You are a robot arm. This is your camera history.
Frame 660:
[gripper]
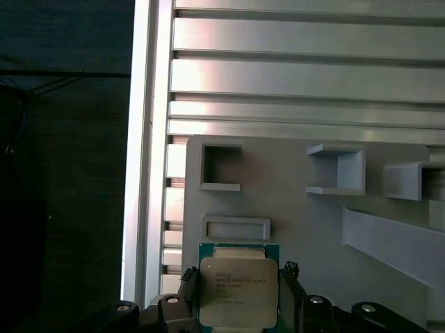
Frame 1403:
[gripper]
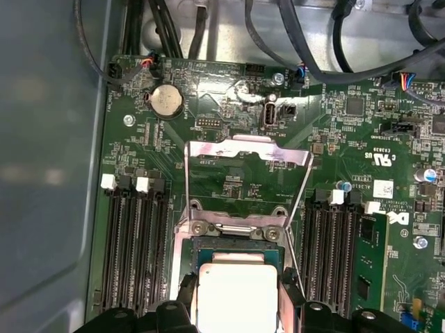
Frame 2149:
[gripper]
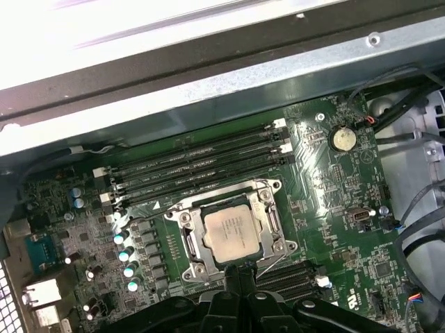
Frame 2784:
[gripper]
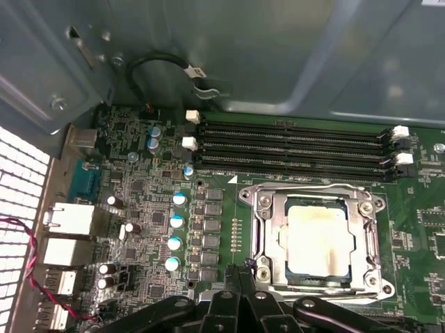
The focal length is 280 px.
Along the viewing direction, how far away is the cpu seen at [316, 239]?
about 18 cm
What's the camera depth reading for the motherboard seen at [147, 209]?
about 19 cm
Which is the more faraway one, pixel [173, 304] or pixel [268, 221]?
pixel [268, 221]
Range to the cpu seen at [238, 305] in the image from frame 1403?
about 15 cm
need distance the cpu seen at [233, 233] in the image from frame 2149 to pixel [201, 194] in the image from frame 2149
about 4 cm
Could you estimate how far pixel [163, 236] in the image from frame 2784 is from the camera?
about 18 cm
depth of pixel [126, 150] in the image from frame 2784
about 20 cm
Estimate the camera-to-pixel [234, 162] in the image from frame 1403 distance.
about 18 cm
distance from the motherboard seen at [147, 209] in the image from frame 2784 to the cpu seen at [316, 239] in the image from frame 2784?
about 11 cm
